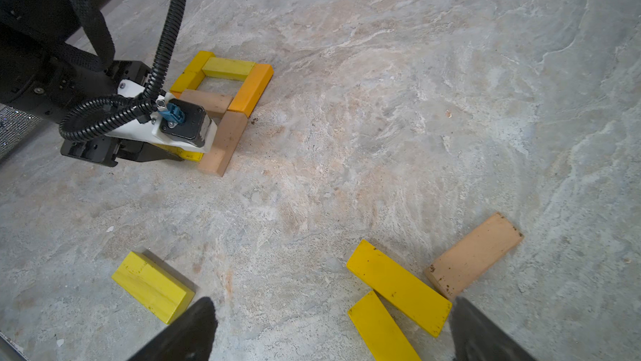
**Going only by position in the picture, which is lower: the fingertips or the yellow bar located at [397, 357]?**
the yellow bar located at [397, 357]

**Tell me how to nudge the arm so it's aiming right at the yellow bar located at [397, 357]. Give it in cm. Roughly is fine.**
5 centimeters right, then 12 centimeters down

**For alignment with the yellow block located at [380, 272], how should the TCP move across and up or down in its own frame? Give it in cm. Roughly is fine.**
5 centimeters right, then 9 centimeters down

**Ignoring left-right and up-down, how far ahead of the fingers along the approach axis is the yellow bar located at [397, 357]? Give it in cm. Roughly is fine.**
5 centimeters

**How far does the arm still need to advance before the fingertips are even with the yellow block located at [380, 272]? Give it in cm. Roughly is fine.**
10 centimeters

